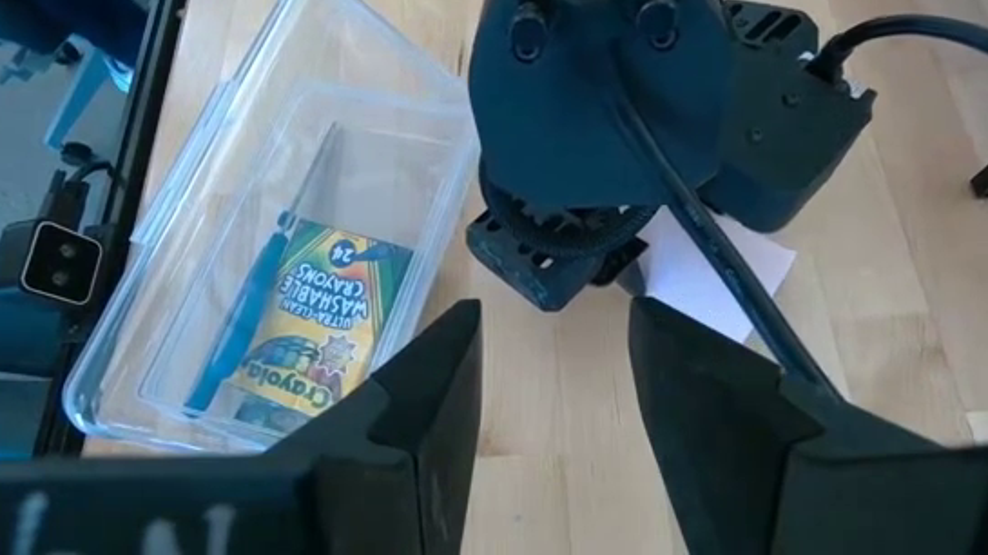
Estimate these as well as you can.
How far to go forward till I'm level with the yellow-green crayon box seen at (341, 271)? Roughly 199 mm.
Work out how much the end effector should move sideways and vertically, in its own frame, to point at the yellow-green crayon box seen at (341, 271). Left 101 mm / down 80 mm.
